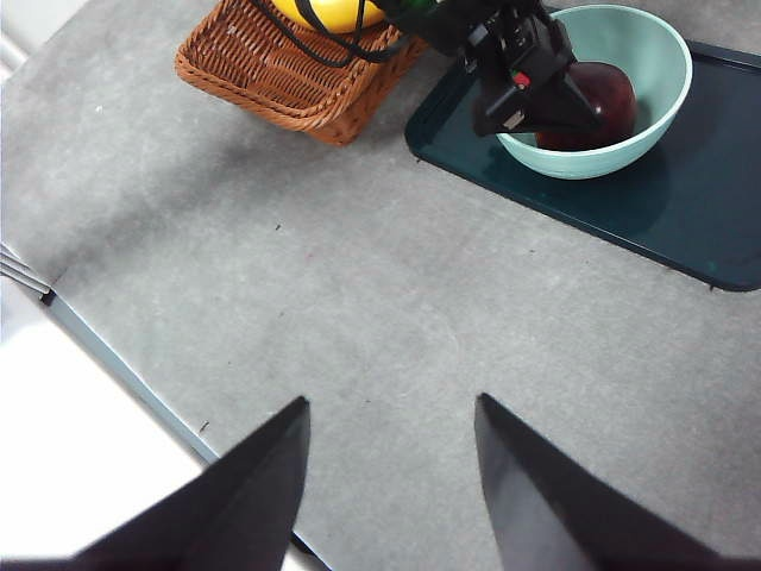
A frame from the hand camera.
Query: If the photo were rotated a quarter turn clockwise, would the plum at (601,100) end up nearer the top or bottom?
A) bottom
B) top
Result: A
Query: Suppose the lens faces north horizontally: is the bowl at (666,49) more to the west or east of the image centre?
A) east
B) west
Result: A
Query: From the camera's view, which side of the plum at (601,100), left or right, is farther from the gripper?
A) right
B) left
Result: A
